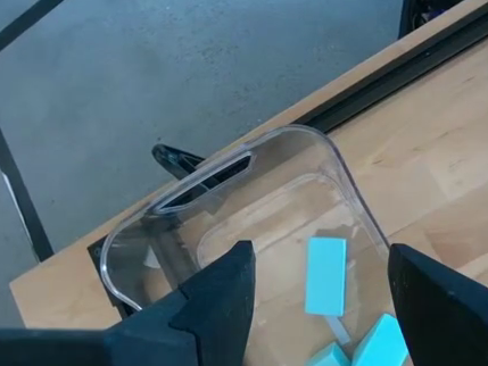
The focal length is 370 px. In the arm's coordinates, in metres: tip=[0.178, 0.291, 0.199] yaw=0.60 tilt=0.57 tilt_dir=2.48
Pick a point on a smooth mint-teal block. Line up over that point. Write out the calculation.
Smooth mint-teal block: pixel (327, 248)
Where the gripper would land: (349, 268)
Error right in the picture ≈ -0.018 m
Error up in the picture ≈ 0.016 m
Picture right, in the arm's axes = (cos(yaw), sin(yaw)) = (cos(0.60), sin(0.60)) = (0.825, 0.565)
Picture up, in the arm's axes = (-sin(yaw), cos(yaw)) = (-0.565, 0.825)
Move = error right · picture right + error up · picture up = -0.018 · (0.825, 0.565) + 0.016 · (-0.565, 0.825) = (-0.024, 0.003) m
Goal = tip + move = (0.178, 0.291) + (-0.024, 0.003) = (0.154, 0.294) m
Length of the move = √((-0.024)² + 0.003²) = 0.024 m
Lined up already (within 0.02 m)? 0.024 ≥ 0.02, so no
